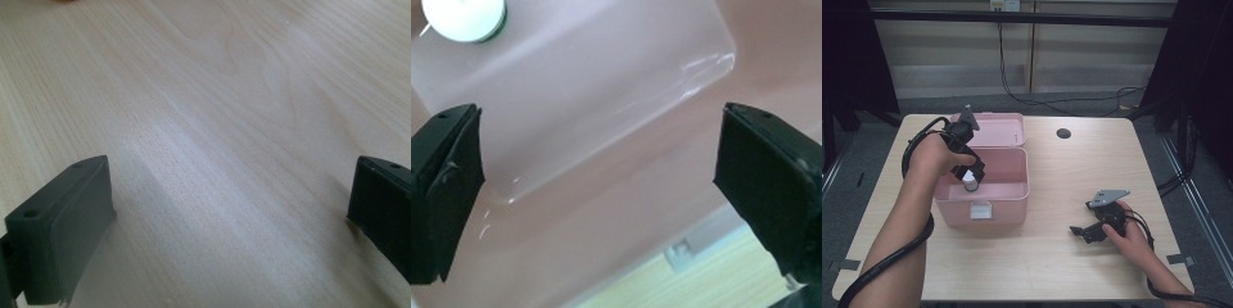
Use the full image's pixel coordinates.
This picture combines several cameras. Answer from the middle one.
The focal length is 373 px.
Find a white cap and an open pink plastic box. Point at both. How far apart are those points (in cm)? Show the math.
White cap: pixel (463, 1), depth ≈ 18.4 cm
Open pink plastic box: pixel (800, 9), depth ≈ 19.3 cm
Difference across the image ≈ 17.4 cm
Depth difference = 19.3 - 18.4 = 0.9 cm
Straight-line distance = √(difference across the image² + depth difference²) = √(17.4² + 0.9²) = 17.4 cm
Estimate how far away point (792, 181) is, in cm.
7.2
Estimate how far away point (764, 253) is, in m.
0.285
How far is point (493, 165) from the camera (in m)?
0.251
